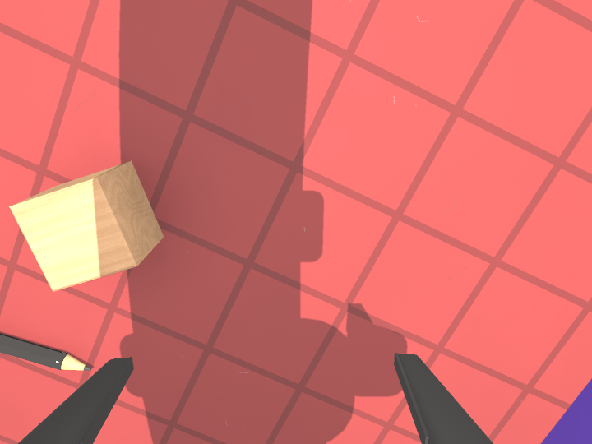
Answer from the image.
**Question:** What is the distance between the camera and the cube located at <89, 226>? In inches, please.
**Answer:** Estimated at 7.9 in.

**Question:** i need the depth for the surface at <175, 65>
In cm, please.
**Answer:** Roughly 21.8 cm.

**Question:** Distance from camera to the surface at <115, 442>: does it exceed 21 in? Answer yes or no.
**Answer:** No.

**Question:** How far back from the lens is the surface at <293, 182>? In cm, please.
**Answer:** Maybe 23.2 cm.

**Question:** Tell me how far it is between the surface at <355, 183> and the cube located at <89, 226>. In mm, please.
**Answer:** Close to 120 mm.

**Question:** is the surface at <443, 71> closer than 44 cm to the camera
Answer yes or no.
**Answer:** Yes.

